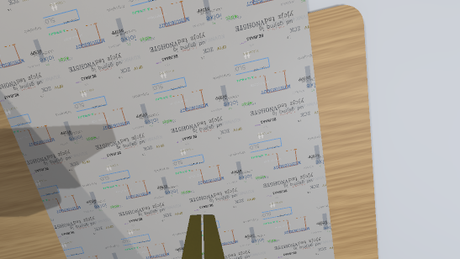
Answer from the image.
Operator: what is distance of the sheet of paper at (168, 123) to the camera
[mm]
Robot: 222mm
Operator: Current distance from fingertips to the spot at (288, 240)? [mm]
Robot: 139mm
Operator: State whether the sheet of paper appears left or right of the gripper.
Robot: left
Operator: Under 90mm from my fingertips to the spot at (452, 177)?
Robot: nope
